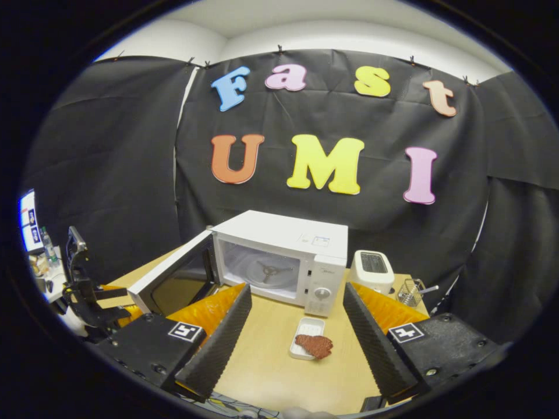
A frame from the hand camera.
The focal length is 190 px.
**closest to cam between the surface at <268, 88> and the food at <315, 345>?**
food at <315, 345>

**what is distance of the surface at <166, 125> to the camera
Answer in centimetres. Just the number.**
92.7

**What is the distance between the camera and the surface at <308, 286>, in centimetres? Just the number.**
48.4

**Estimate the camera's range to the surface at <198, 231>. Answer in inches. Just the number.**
45.5

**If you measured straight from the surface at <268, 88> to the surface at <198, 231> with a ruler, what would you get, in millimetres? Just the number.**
1100

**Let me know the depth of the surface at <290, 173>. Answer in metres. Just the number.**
0.932

